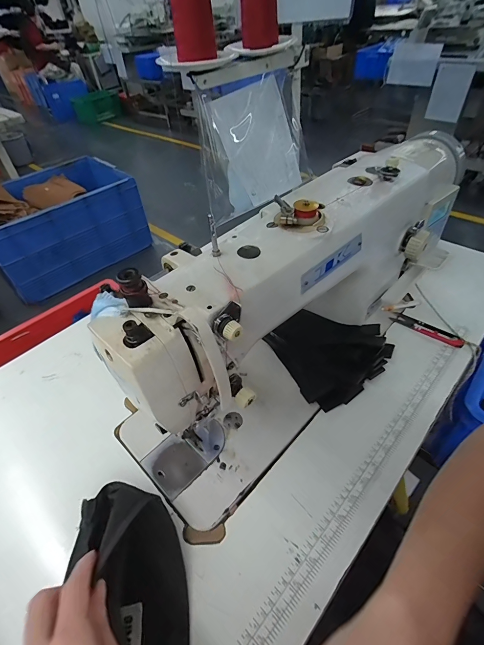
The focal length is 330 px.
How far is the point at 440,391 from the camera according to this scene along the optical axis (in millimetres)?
430

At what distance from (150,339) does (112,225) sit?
2.02 meters

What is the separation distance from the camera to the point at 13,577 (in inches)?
13.05

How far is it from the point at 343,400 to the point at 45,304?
2.04 m

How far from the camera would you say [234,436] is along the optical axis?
1.327 feet

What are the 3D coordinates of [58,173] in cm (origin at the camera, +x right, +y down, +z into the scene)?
(-131.4, -106.8, 233.9)

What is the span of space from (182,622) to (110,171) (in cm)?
267.8

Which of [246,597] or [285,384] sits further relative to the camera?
[285,384]

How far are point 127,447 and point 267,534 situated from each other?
0.19m

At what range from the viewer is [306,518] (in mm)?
339

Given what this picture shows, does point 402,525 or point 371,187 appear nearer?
point 371,187

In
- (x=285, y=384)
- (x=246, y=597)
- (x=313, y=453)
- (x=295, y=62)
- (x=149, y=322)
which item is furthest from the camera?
(x=295, y=62)

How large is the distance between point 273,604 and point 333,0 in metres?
0.96

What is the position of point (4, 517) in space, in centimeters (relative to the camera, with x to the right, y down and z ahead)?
(-26.7, 21.9, 36.6)

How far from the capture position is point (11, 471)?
405 mm

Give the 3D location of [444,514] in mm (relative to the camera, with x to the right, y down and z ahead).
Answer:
(163, 154, 262)

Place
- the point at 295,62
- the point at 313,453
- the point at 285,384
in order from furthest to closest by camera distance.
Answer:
the point at 295,62, the point at 285,384, the point at 313,453

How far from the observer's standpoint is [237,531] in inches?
13.14

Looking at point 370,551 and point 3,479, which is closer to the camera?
point 3,479

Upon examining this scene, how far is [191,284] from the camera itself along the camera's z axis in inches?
10.56

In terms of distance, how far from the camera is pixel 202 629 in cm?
28.4

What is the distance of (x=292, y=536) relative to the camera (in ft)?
1.08

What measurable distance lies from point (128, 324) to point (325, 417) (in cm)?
29.2
